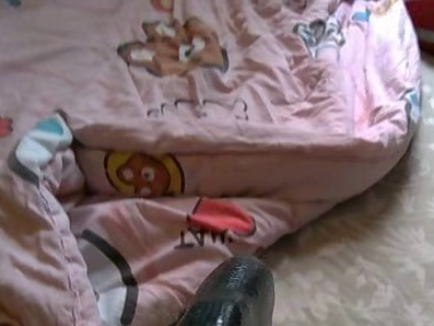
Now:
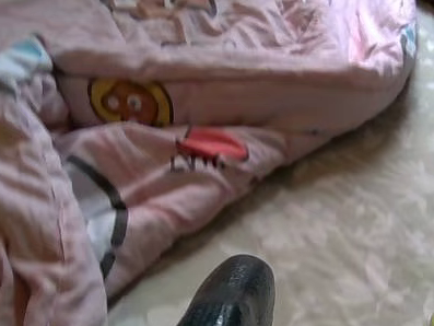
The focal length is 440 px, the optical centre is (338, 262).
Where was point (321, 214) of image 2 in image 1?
[323, 285]
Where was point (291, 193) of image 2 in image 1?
[294, 261]
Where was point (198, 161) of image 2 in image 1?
[207, 236]
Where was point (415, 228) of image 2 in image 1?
[414, 300]
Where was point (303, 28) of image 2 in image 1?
[311, 87]
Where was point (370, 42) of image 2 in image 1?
[375, 102]
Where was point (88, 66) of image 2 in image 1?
[105, 140]
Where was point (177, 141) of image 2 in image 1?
[188, 217]
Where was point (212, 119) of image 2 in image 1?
[222, 190]
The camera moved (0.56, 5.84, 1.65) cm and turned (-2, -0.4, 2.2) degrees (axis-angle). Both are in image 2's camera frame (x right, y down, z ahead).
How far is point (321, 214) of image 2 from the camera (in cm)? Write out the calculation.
Match in image 1: (323, 285)
Lens distortion: small
With the camera's turn undone = (323, 285) rotated by (2, 0.4, -2.2) degrees = (327, 270)
Shift in y = 270 - 214 = 56 px
Pixels from centre = 270 - 262 = 8 px
Depth = (focal length * move down - pixels from centre * move ahead) / shift = (440 * 5.84 - 8 * 1.65) / 56 = (2569.6 - 13.2) / 56 = 2556.4 / 56 = 45.6 cm
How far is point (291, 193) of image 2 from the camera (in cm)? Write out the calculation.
Match in image 1: (294, 261)
Lens distortion: small
With the camera's turn undone = (294, 261) rotated by (2, 0.4, -2.2) degrees = (297, 247)
Shift in y = 247 - 193 = 54 px
Pixels from centre = 247 - 262 = -15 px
Depth = (focal length * move down - pixels from centre * move ahead) / shift = (440 * 5.84 - (-15) * 1.65) / 54 = (2569.6 - (-24.75)) / 54 = 2594.35 / 54 = 48.0 cm
